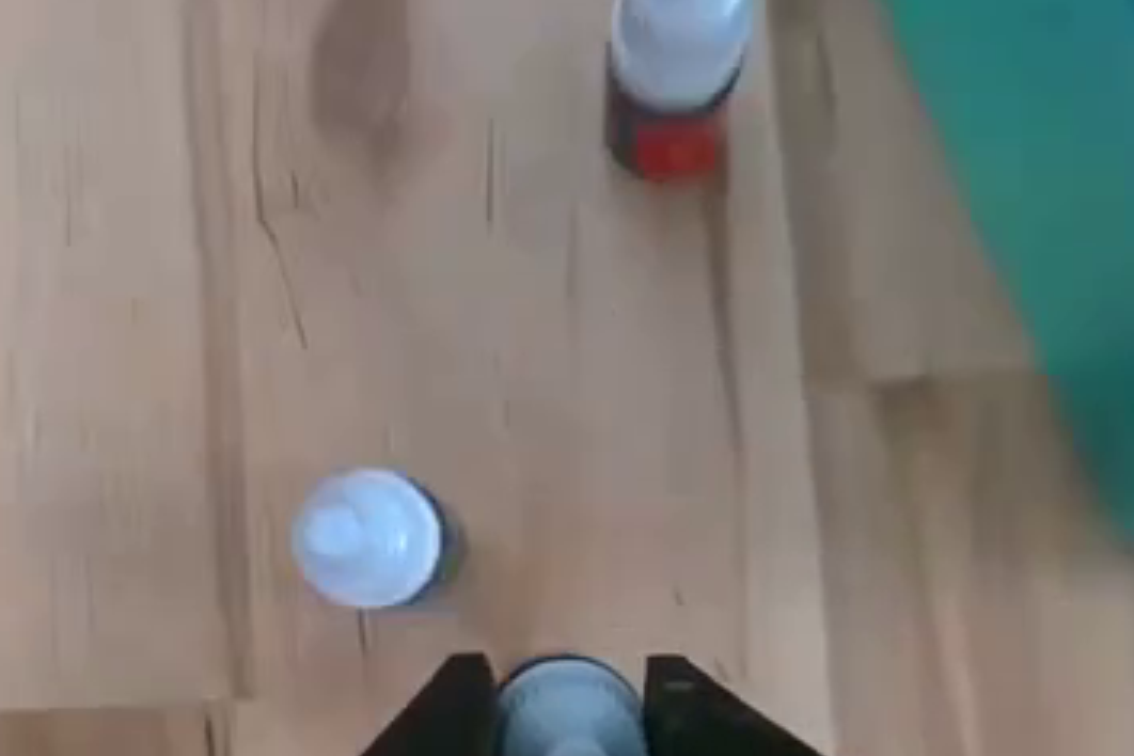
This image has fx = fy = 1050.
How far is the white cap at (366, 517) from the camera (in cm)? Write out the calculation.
Actual size ≈ 1.7 cm
Opposite edges: (366, 469), (366, 607)
Size in the image = 607 - 469 = 138 px
Depth = focal length * actual size / size in the image = 1050 * 1.7 / 138 = 12.9 cm
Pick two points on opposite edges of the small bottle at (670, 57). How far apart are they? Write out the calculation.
Actual size ≈ 1.8 cm
Opposite edges: (609, 52), (743, 64)
Size in the image = sqrt((743 - 609)^2 + (64 - 52)^2) = 135 px
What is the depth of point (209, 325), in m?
0.171
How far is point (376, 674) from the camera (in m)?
0.164
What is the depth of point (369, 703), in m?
0.164
